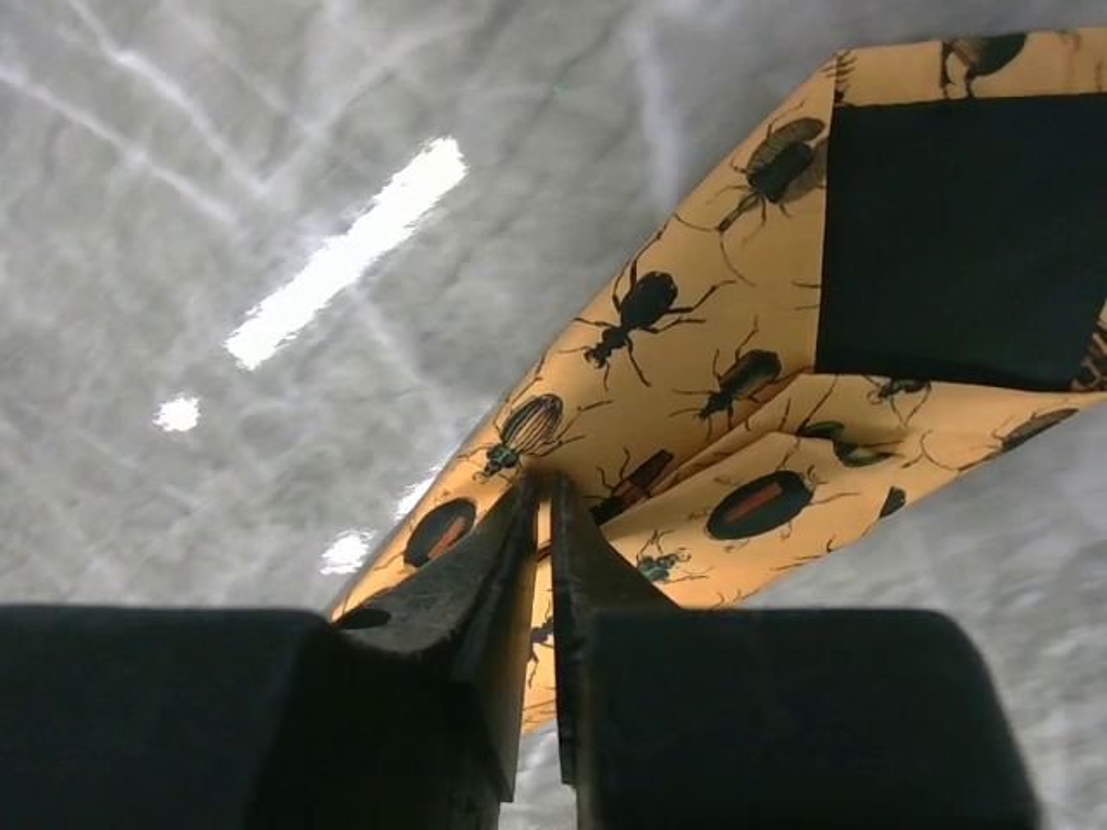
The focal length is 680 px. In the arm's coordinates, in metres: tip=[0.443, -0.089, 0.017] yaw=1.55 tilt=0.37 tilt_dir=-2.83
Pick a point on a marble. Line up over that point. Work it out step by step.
Marble: pixel (301, 225)
Spot straight below the gripper: (542, 496)
Offset right in the image ≈ -0.044 m
Offset up in the image ≈ 0.058 m
Image right, in the arm's axes = (cos(yaw), sin(yaw)) = (cos(1.55), sin(1.55)) = (0.021, 1.000)
Image up, in the arm's axes = (-sin(yaw), cos(yaw)) = (-1.000, 0.021)
Move = offset right · image right + offset up · image up = -0.044 · (0.021, 1.000) + 0.058 · (-1.000, 0.021) = (-0.059, -0.043) m
Target = tip + move = (0.443, -0.089) + (-0.059, -0.043) = (0.384, -0.132) m
Distance to move = √((-0.059)² + (-0.043)²) = 0.073 m
Lined up already (within 0.02 m)? 0.073 ≥ 0.02, so no
